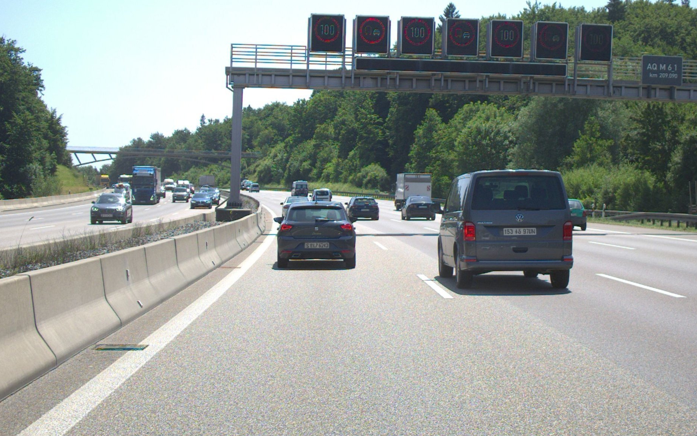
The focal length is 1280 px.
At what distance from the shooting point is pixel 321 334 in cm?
1432

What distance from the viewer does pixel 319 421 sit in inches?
349

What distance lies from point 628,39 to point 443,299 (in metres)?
37.9

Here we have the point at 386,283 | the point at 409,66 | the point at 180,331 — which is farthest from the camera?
the point at 409,66

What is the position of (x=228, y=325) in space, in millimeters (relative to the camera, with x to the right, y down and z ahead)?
(-1429, 1260, 15232)

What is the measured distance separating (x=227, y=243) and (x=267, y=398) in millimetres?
19355

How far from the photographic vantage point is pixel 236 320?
15868 mm

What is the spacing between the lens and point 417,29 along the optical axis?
53932 mm

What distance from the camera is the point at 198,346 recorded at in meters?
13.2

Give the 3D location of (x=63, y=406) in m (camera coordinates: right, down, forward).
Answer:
(-2.06, 1.35, 9.29)

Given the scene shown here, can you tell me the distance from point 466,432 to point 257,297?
37.2 ft

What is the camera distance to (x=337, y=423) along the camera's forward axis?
882 cm

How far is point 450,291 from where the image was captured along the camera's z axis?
67.9 ft

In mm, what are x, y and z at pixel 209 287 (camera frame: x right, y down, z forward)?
(-2296, 1150, 21285)

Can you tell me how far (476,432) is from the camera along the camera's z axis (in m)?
8.33

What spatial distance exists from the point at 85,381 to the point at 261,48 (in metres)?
45.4

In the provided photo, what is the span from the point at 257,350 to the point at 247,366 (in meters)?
1.24

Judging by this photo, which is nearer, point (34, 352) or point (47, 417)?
point (47, 417)

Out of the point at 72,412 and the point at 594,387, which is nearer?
the point at 72,412

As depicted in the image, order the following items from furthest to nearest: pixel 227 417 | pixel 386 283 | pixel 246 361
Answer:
pixel 386 283
pixel 246 361
pixel 227 417

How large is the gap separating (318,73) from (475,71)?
7.15 meters

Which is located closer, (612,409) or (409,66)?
(612,409)

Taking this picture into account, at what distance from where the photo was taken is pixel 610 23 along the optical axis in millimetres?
54430
